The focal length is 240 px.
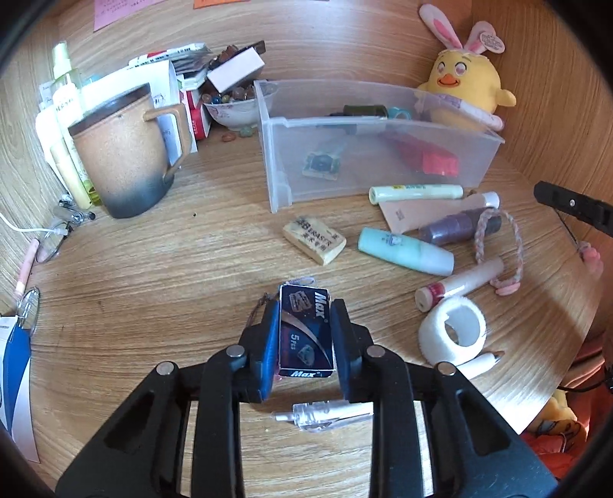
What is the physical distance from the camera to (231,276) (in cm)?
15.3

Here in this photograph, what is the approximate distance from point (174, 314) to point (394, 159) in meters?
0.204

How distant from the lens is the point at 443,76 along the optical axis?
275 millimetres

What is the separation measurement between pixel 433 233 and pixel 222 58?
30.2cm

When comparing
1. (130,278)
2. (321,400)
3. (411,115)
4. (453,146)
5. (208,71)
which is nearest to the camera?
(321,400)

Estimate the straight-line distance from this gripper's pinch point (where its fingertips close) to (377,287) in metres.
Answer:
0.051

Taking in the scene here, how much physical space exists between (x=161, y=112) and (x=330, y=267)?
183 millimetres

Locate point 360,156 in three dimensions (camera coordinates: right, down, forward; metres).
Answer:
(0.042, -0.072, 0.170)

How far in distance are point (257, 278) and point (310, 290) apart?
0.042 m

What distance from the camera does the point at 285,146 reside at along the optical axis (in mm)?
149

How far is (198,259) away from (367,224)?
13.4 centimetres

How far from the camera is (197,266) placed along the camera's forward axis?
6.18 inches

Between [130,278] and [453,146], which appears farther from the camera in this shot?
[453,146]

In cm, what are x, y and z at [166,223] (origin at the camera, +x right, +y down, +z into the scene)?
(-12.5, -2.2, 18.4)

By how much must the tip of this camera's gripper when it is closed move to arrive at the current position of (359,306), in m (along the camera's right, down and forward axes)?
(0.033, 0.001, 0.009)

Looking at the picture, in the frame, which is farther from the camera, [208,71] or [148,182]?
[208,71]

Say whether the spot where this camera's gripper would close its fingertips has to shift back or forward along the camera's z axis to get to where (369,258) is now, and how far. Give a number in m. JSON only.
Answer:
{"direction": "forward", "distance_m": 0.033}

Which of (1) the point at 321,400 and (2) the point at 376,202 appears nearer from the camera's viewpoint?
(1) the point at 321,400

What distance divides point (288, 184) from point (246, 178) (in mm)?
69

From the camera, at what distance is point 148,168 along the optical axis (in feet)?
0.552

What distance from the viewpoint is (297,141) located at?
148 millimetres

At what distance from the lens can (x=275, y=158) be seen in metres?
0.154

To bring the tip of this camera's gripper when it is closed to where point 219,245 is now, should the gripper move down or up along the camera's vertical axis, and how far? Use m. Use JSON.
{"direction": "up", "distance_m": 0.037}

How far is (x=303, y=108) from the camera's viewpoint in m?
0.269

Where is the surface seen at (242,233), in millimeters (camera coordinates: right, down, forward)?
(-49, -12, 177)

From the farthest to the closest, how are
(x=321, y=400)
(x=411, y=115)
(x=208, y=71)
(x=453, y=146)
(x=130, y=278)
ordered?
(x=411, y=115)
(x=208, y=71)
(x=453, y=146)
(x=130, y=278)
(x=321, y=400)

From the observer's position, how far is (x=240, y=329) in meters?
0.129
